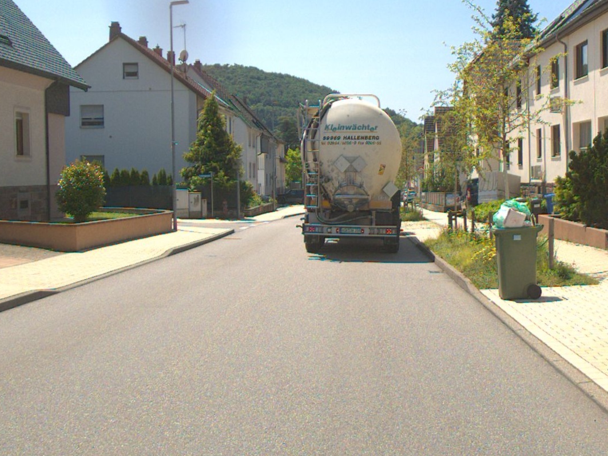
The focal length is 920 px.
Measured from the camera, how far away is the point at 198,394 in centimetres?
721

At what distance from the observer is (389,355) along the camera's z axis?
904cm

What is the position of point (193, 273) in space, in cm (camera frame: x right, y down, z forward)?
(-218, 85, 1834)

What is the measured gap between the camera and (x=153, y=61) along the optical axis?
56.7m

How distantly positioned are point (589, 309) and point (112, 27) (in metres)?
49.9

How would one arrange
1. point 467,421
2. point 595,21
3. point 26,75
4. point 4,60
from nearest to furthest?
point 467,421, point 4,60, point 26,75, point 595,21

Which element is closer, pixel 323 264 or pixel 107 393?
pixel 107 393

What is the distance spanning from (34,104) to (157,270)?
1334cm

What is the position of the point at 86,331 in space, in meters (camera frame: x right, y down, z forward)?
(-2.46, 1.11, 10.57)

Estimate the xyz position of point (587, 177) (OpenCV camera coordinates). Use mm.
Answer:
(7264, -1243, 23336)

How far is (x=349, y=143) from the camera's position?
72.3 feet

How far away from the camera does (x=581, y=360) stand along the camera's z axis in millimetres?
8536

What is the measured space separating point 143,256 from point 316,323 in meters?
11.8

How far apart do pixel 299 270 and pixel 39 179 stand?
14.7 meters

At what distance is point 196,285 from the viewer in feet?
52.2

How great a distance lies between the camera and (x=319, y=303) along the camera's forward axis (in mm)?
13214

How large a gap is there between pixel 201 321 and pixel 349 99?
11.9 meters

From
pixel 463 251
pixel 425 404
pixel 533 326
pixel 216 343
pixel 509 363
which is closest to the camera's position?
pixel 425 404

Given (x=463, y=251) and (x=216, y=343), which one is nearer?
(x=216, y=343)

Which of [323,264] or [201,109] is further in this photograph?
[201,109]

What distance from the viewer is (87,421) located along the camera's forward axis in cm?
654

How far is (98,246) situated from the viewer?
2433cm

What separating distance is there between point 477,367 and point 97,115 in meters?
51.6
